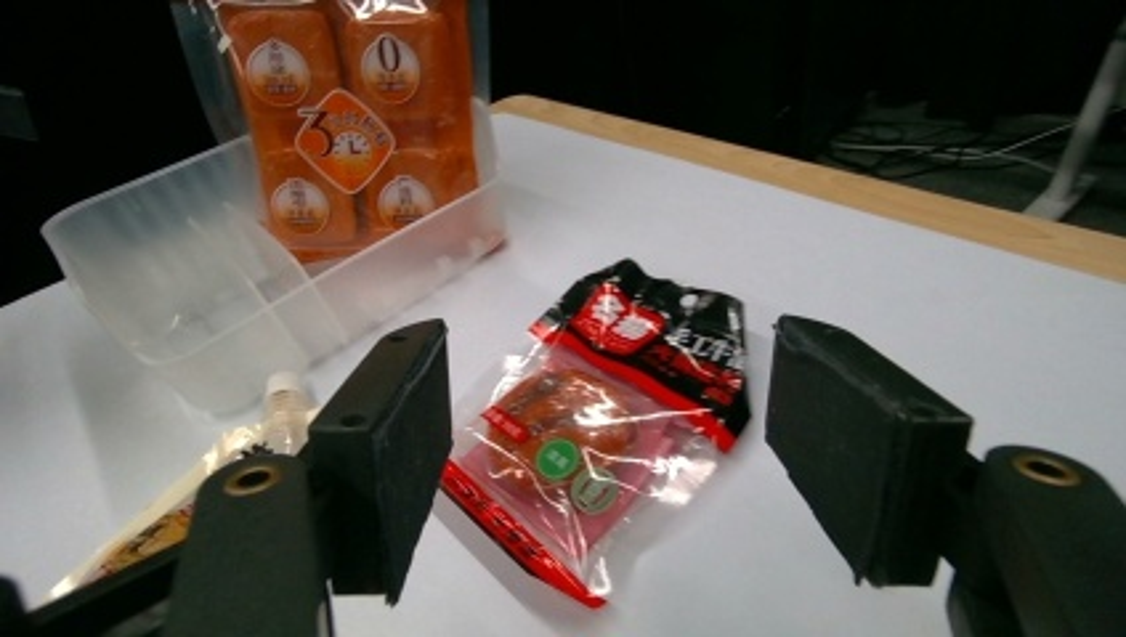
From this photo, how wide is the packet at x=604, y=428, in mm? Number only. 101
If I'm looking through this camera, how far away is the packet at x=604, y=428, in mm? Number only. 233
